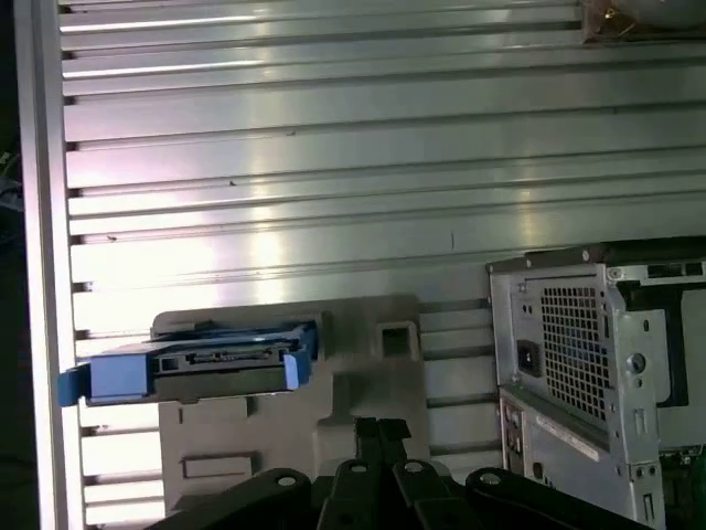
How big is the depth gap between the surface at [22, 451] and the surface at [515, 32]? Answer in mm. Approx. 772 millimeters
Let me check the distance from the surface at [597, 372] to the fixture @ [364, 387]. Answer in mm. Approx. 177 millimeters
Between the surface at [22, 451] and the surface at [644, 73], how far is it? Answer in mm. Approx. 1522 millimeters
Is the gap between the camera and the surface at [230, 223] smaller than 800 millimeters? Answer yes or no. Yes
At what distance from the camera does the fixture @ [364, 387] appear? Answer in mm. Approx. 358 millimeters
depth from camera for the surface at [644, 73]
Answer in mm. Approx. 385 millimeters
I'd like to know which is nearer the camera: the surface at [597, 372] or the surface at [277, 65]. The surface at [597, 372]
